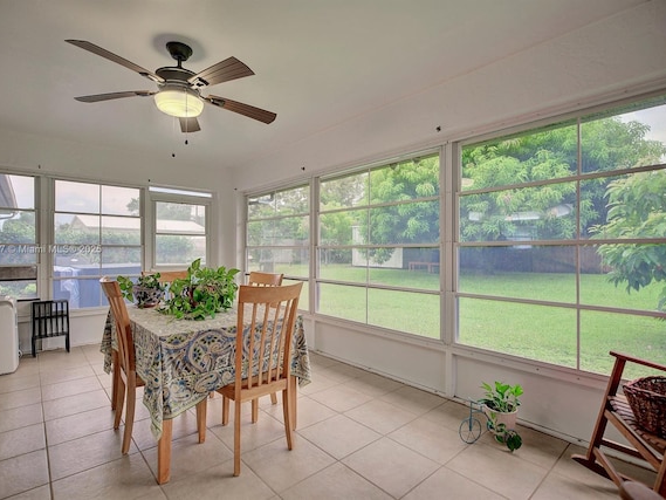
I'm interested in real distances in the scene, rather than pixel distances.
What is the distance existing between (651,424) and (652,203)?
1.28 m

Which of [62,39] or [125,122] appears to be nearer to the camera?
[62,39]

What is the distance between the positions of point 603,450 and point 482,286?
125 centimetres

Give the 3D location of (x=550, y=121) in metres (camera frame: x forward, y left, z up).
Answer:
(2.42, -1.57, 0.93)

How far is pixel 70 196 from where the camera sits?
433 centimetres

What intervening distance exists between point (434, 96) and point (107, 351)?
3.39 meters

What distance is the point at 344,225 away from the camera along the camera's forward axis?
3.94 m

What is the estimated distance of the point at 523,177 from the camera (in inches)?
101

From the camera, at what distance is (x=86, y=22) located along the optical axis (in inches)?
80.2

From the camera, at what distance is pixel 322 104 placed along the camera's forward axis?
10.7 feet

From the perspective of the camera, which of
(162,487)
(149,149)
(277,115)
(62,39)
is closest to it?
(162,487)

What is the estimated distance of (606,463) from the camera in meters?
1.77

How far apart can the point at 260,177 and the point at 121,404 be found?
357cm

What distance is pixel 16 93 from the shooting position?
9.46 ft

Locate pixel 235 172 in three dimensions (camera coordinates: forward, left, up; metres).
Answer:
(5.66, 1.68, 1.34)

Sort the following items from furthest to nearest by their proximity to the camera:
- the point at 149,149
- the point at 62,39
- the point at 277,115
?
1. the point at 149,149
2. the point at 277,115
3. the point at 62,39

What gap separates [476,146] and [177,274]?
9.90 ft

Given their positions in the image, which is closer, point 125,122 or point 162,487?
point 162,487

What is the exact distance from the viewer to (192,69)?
262 centimetres

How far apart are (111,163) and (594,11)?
5.30 metres

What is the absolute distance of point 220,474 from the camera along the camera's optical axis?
6.12 feet

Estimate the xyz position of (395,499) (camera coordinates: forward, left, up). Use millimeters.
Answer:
(1705, -319, -1286)

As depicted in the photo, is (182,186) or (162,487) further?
(182,186)
